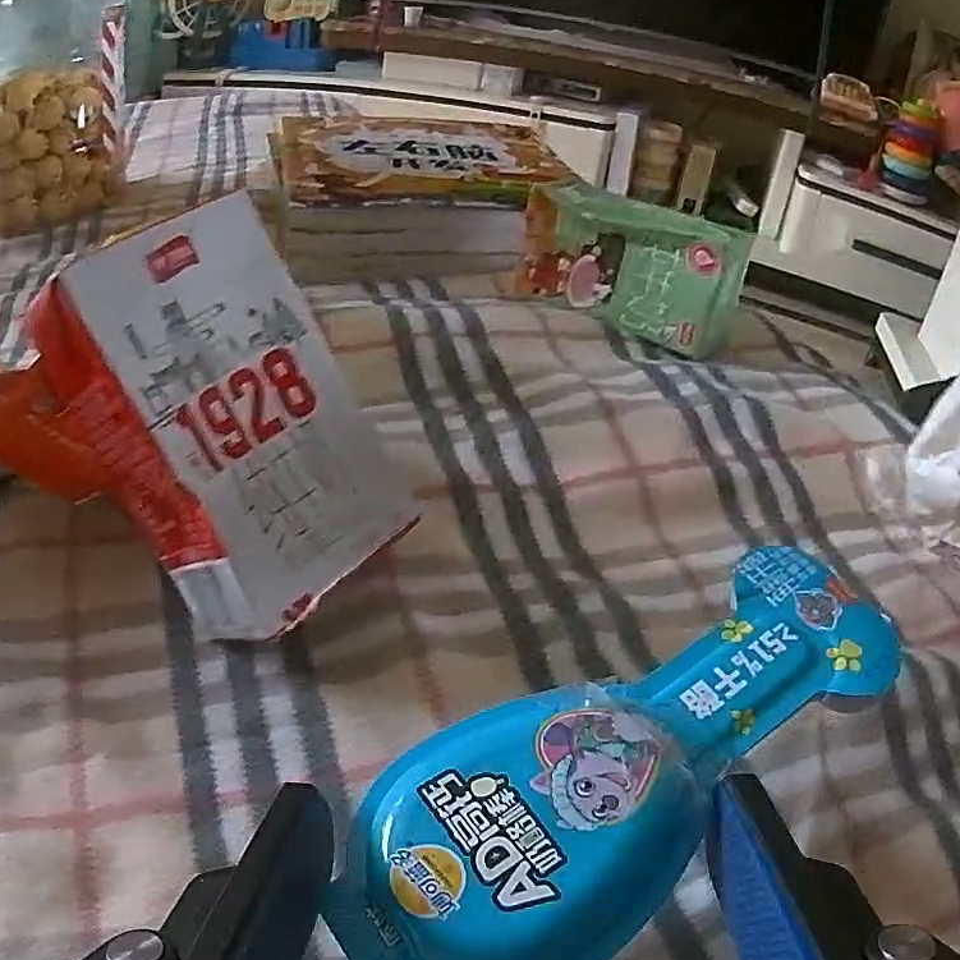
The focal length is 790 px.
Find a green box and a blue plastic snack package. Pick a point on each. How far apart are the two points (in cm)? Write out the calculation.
Green box: pixel (662, 274), depth ≈ 27.2 cm
Blue plastic snack package: pixel (506, 857), depth ≈ 10.6 cm
Offset across the image ≈ 16.5 cm
Depth offset = 27.2 - 10.6 = 16.6 cm
Total distance = √(offset across the image² + depth offset²) = √(16.5² + 16.6²) = 23.4 cm
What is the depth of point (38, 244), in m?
0.315
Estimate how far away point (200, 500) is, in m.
0.139
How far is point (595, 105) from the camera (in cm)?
149.0
